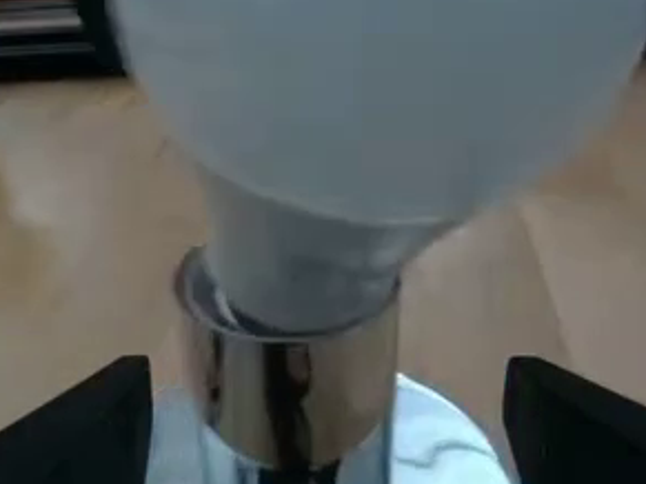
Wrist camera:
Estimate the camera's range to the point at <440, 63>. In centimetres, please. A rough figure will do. 7 cm
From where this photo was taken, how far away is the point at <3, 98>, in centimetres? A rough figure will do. 45 cm
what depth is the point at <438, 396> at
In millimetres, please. 190 mm
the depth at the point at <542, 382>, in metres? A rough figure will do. 0.10 m
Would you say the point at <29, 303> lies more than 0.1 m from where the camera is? Yes
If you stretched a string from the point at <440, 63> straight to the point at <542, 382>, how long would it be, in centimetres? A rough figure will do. 5 cm
